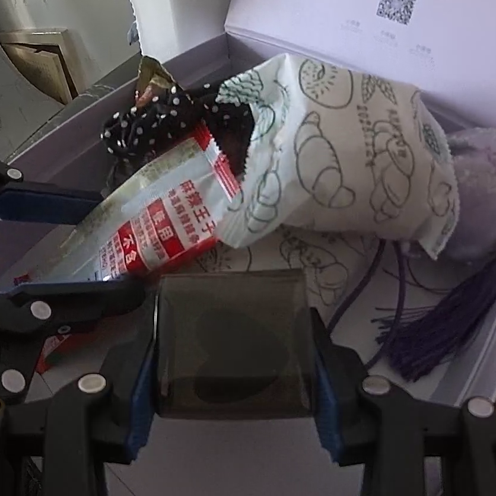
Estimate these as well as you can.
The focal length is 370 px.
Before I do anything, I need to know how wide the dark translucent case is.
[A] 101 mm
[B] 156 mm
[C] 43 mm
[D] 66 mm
C
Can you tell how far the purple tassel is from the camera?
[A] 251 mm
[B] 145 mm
B
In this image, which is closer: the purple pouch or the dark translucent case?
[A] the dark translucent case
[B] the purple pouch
A
